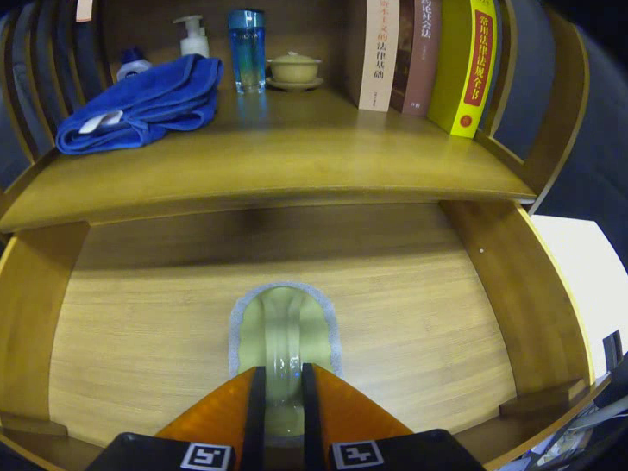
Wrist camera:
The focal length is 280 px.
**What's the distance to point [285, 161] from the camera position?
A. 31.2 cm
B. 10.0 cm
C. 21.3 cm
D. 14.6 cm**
C

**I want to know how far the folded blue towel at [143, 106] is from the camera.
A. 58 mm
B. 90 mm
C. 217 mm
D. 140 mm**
C

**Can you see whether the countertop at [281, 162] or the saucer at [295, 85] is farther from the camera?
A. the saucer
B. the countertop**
A

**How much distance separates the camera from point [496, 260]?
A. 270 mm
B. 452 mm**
A

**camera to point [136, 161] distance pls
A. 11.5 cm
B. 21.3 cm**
B

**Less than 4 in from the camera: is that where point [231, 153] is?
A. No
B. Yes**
A

